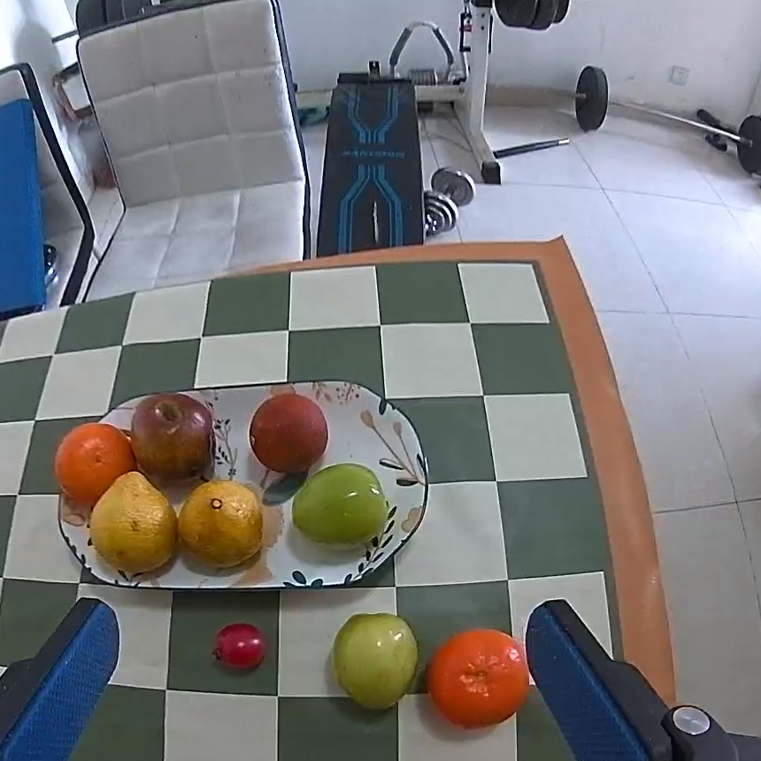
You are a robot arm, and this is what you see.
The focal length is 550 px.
Fingers open to 10 centimeters. Is the brown fruit at <287, 426> too wide for them? no
Against the red apple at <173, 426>, is the orange at <479, 681> positioned right or left in this shot? right
Toward which side of the frame must the orange at <479, 681> be moved to get to the brown fruit at <287, 426>? Say left or right. left
When the brown fruit at <287, 426> is moved to the orange at <479, 681>, is the motion up or down in the image? down
Does the red apple need to move down or up in the image so that it reaches the orange at <479, 681>? down
Would you say the red apple is narrower than 14 centimeters? yes
